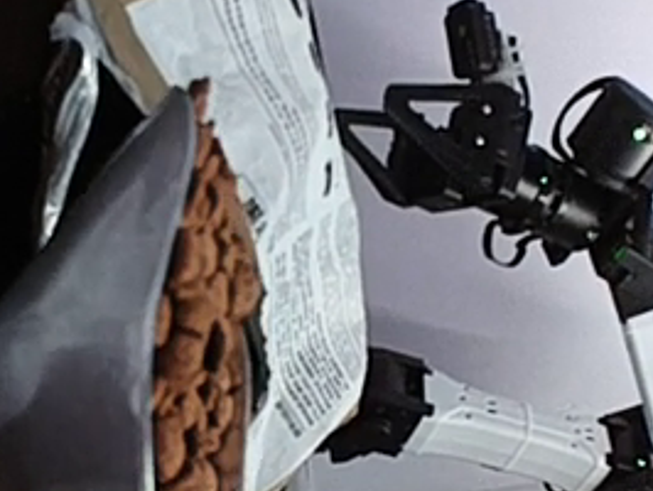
Please tell me whether the surface at (531, 192) or the surface at (15, 435) is farther from the camera.

Probably the surface at (531, 192).

The surface at (610, 128) — depth in m?

That's 0.544 m.

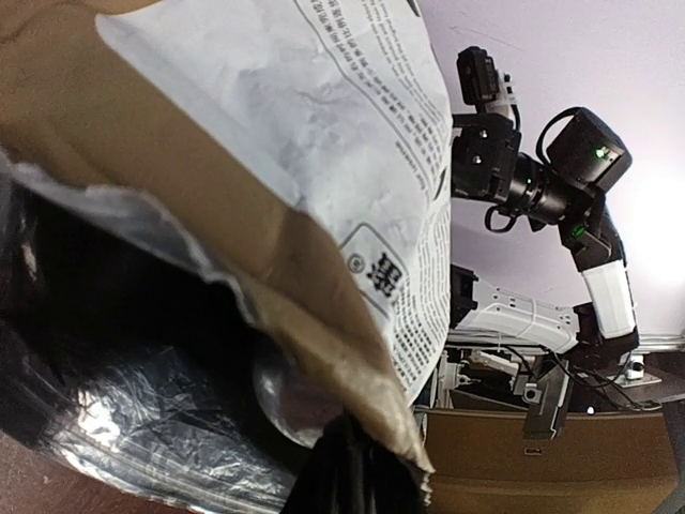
Please tell me whether the surface at (84, 371) or the surface at (604, 480) is farther from the camera.

Probably the surface at (604, 480).

The surface at (579, 34) — depth in m?

That's 0.423 m.

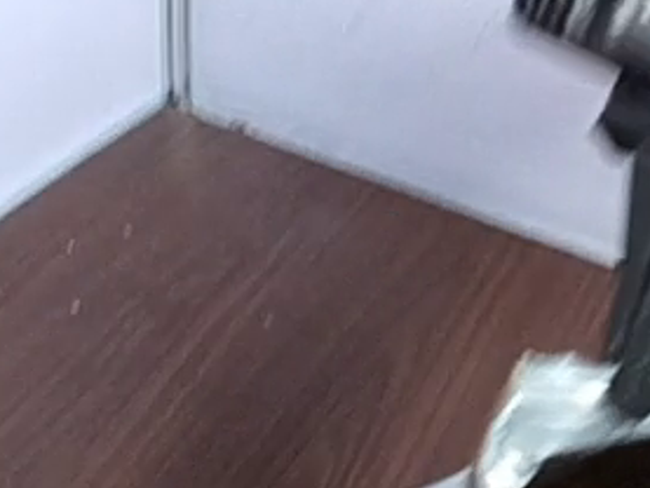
Please tell me whether the surface at (632, 29) or the surface at (102, 36) is farther from the camera.

Probably the surface at (102, 36).

The surface at (292, 428) — depth in m?

That's 0.586 m.

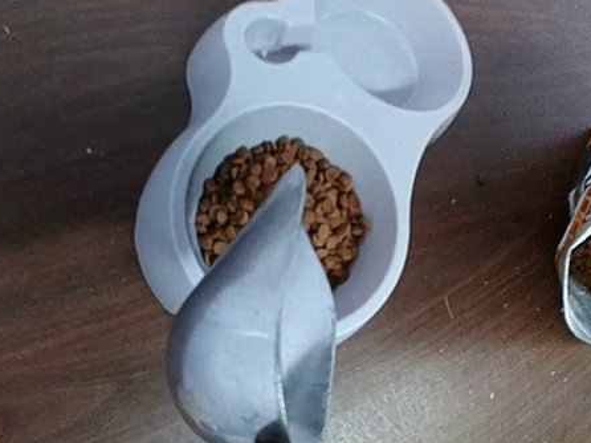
Please tell me whether the surface at (56, 117) or the surface at (383, 439) is farther from the camera.

Probably the surface at (383, 439).

The surface at (541, 431) — depth in m?

That's 0.337 m.

